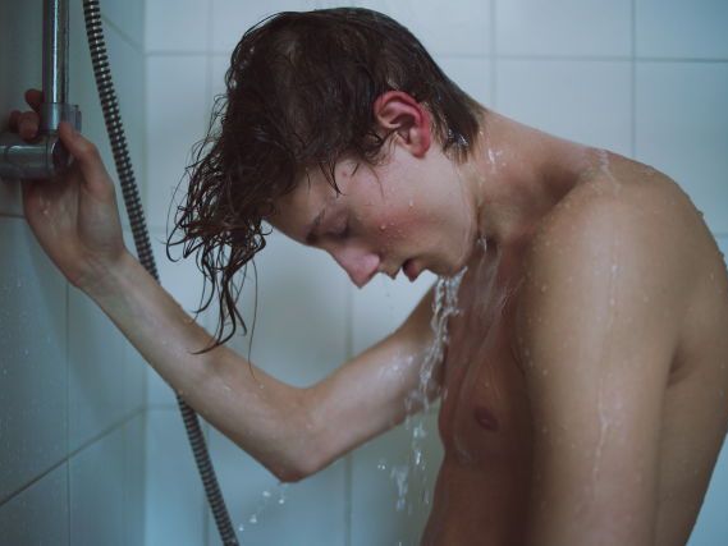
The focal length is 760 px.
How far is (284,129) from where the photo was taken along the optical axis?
0.74 meters

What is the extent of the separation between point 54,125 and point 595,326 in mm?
520

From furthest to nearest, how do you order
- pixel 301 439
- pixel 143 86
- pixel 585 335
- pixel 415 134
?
pixel 143 86
pixel 301 439
pixel 415 134
pixel 585 335

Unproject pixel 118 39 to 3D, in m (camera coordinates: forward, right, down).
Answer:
(1.09, -0.36, -0.34)

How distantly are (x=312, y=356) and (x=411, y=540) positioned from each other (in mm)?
361

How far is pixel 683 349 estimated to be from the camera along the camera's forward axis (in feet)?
2.27

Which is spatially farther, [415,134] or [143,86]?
[143,86]

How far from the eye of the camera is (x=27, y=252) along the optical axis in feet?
2.58

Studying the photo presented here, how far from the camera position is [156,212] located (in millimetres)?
1252

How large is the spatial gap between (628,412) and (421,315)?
0.47 metres

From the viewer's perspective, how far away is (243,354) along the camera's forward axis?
1267 mm

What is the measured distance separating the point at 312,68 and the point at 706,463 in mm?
559

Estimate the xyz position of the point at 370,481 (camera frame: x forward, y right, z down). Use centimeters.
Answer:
(130, 1, 36)

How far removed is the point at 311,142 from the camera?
29.2 inches

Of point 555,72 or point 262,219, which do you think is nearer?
point 262,219

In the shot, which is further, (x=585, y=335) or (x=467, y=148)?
(x=467, y=148)

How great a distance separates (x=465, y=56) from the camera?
50.0 inches

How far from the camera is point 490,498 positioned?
0.86 m

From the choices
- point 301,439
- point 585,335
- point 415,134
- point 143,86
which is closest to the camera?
point 585,335

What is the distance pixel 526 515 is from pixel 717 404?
0.71ft

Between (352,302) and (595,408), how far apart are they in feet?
2.34

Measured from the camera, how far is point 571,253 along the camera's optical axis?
2.11 feet

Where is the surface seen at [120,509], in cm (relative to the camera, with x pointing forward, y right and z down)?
(115, -37, 36)
